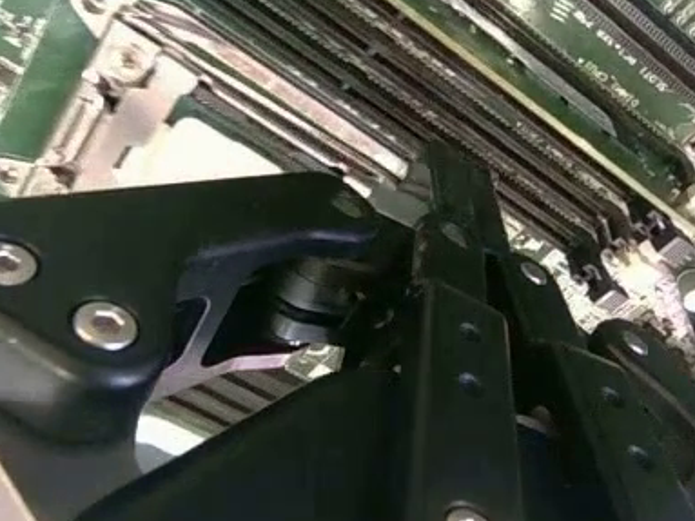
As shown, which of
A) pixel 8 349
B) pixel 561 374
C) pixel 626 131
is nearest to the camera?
pixel 8 349

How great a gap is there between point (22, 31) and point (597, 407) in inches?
5.82

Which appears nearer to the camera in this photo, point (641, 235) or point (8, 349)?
point (8, 349)

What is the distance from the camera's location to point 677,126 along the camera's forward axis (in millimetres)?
161

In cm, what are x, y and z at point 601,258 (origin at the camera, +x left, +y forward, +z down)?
(-6.3, 17.4, 0.0)

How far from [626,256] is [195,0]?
11.4cm

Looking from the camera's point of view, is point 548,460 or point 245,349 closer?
point 548,460

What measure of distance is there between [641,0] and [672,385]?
81mm

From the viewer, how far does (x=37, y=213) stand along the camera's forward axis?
0.271 ft

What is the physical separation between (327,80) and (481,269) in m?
0.065

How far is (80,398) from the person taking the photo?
0.227 ft

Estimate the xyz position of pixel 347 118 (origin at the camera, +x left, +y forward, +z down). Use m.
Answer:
(0.000, 0.168, -0.033)

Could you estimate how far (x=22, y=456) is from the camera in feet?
0.227

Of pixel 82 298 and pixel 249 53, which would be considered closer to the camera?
pixel 82 298

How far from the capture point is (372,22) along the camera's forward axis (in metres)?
0.151

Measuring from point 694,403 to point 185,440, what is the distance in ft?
0.605

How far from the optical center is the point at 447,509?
0.065m

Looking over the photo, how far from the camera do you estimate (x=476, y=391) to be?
8.3 centimetres

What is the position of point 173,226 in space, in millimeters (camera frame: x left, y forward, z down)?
(22, 91, -4)

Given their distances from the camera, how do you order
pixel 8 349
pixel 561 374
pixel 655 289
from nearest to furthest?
pixel 8 349
pixel 561 374
pixel 655 289

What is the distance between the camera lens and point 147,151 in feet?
0.567

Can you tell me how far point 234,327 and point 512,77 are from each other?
3.41 inches

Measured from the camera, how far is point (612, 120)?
0.160 meters
